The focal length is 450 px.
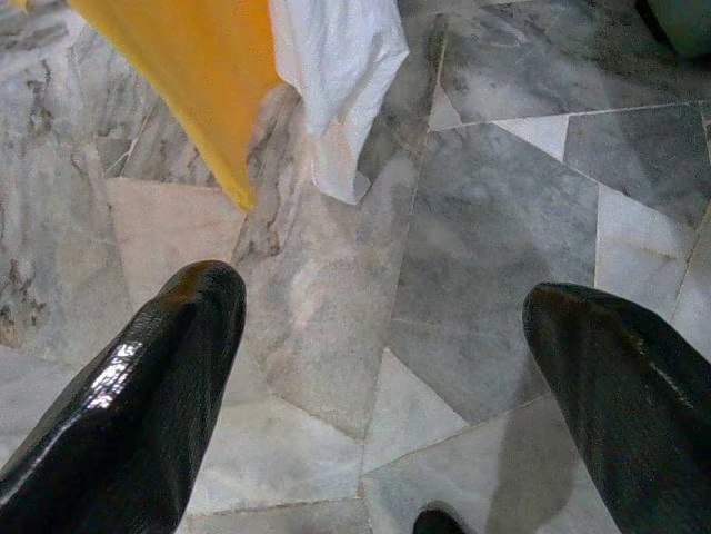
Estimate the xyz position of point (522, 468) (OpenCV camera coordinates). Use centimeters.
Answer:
(23.6, 29.1, 66.1)

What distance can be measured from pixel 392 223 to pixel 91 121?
744 millimetres

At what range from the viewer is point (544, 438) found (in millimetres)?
669

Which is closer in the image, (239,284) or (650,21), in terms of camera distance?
(239,284)

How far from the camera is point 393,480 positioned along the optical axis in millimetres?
673

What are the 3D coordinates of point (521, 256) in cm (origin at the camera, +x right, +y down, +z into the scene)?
(26.9, -2.2, 75.9)

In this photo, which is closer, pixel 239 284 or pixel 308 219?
pixel 239 284

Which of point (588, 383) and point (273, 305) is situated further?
point (273, 305)

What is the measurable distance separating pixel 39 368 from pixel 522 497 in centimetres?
85.0

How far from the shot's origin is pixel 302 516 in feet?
2.196

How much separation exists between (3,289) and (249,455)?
0.623m

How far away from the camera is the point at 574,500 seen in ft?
2.110

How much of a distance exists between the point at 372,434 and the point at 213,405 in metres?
0.650

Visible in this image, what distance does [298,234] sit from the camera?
0.828 m

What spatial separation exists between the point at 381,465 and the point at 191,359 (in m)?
0.673

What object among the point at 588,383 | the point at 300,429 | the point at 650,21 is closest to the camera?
the point at 588,383

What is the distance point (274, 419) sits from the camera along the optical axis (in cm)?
72.0

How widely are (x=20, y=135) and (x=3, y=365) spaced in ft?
1.788

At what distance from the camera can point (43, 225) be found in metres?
0.937

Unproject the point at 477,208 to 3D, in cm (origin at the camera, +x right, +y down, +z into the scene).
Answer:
(20.5, -10.8, 79.9)

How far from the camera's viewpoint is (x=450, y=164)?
32.98 inches

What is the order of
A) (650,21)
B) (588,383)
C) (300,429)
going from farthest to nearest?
(650,21)
(300,429)
(588,383)

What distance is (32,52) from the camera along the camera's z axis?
44.84 inches
